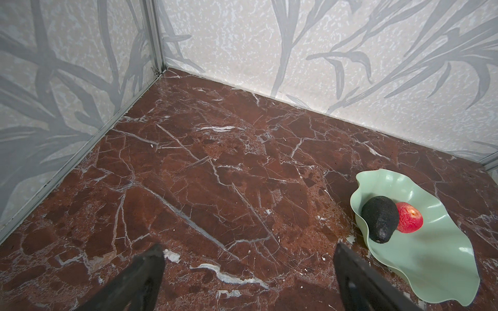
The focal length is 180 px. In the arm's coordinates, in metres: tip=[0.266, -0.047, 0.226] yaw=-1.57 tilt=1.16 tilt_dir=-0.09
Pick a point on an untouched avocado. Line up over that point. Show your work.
Untouched avocado: at (379, 210)
Where the gripper would land: (213, 289)
Gap right in the image ≈ 0.302 m
Gap up in the image ≈ 0.116 m
Image right, in the arm's axes = (cos(yaw), sin(yaw)) = (cos(-1.57), sin(-1.57)) = (0.001, -1.000)
Image up, in the arm's axes = (-sin(yaw), cos(yaw)) = (1.000, 0.001)
Move = gap right * image right + gap up * image up = 0.302 * (0.001, -1.000) + 0.116 * (1.000, 0.001) = (0.116, -0.302) m
New position = tip + move = (0.266, -0.047) + (0.116, -0.302) = (0.382, -0.349) m
Distance to move = sqrt(0.116^2 + (-0.302)^2) = 0.324 m
Lined up to begin with (within 0.02 m)? 0.324 >= 0.02, so no
